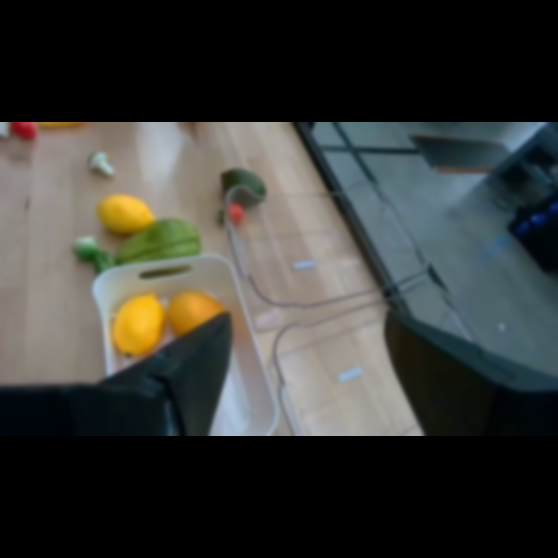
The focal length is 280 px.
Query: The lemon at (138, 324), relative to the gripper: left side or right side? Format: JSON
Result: {"result": "left"}
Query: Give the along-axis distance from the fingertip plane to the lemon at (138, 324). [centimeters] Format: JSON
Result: {"result_cm": 16.0}
